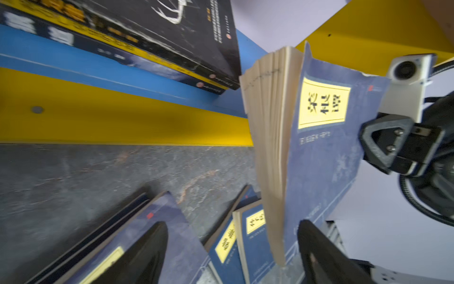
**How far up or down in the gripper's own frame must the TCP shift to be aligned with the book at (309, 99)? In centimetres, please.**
6.1 cm up

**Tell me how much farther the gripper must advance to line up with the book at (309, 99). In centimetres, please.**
Approx. 5.0 cm

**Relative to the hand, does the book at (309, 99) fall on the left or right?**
Right

